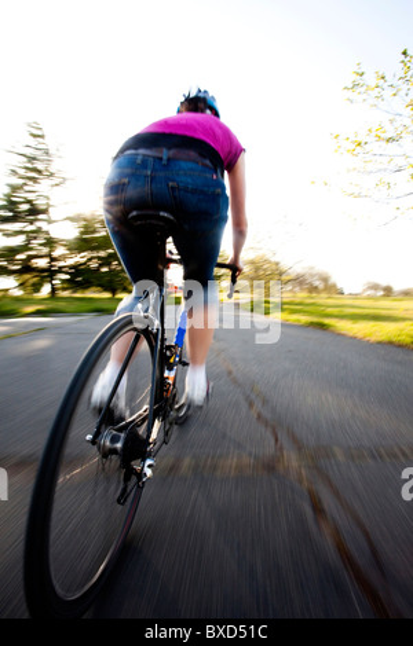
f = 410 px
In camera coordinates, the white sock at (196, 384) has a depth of 69.0 inches.
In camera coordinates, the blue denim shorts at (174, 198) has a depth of 48.1 inches.
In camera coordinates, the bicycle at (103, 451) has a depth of 44.2 inches.
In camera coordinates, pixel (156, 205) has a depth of 48.1 inches.
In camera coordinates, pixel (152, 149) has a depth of 48.8 inches.
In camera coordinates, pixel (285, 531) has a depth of 46.4 inches.
